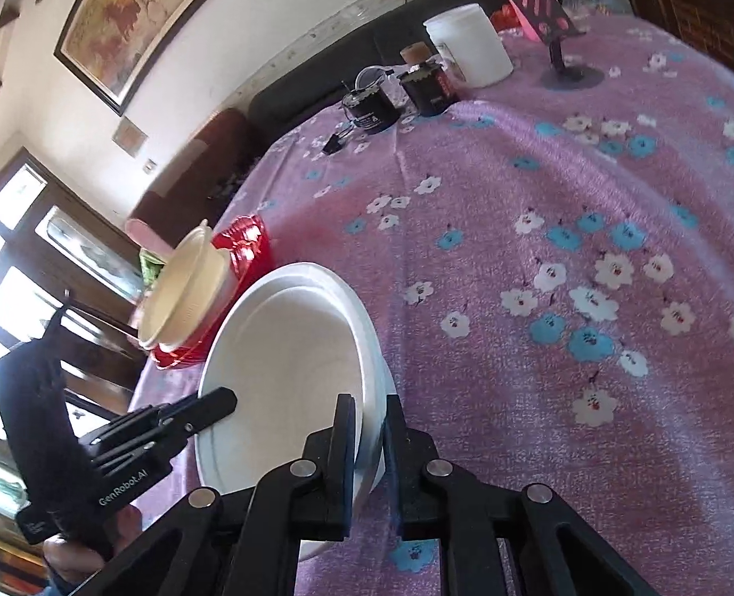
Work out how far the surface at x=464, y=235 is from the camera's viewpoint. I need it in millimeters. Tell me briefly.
The camera is separated from the surface at x=464, y=235 by 222mm.

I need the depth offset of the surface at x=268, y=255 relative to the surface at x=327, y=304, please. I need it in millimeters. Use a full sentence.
The difference in camera distance, the surface at x=268, y=255 minus the surface at x=327, y=304, is 154mm.

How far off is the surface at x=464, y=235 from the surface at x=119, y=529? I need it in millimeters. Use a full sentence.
The estimated distance from the surface at x=464, y=235 to the surface at x=119, y=529 is 313mm.

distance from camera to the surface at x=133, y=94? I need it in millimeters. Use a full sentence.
In this image, the depth of the surface at x=133, y=94 is roughly 1524mm.

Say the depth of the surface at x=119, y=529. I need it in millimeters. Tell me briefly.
The depth at the surface at x=119, y=529 is 122mm.

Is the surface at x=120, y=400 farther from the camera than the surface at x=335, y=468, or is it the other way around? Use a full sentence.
Comparing how far the surface at x=120, y=400 and the surface at x=335, y=468 are from the camera, the farther is the surface at x=120, y=400.

